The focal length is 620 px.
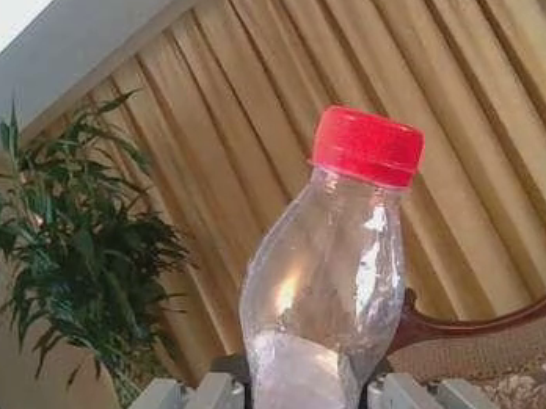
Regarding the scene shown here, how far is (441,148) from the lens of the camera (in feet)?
7.60

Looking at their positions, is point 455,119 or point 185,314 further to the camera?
point 185,314

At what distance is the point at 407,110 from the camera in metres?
2.35

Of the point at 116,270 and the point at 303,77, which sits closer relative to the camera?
the point at 116,270

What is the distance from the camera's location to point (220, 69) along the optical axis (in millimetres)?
2724

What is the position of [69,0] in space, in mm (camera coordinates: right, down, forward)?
(-702, -705, 2136)

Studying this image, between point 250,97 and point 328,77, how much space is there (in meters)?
0.37

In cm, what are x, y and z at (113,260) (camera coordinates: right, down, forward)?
(-56.8, 20.3, 218.3)

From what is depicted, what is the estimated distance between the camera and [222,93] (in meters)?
2.73

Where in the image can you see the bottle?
[330,271]

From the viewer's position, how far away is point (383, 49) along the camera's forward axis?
2.38 metres

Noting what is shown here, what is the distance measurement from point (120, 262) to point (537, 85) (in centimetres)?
158.3

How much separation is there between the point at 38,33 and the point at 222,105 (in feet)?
2.70

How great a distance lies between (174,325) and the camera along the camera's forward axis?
115.13 inches

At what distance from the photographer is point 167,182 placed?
2.90 meters

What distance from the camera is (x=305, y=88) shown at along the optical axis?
2.55 m

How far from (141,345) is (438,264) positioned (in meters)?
1.17

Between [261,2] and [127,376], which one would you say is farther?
[261,2]
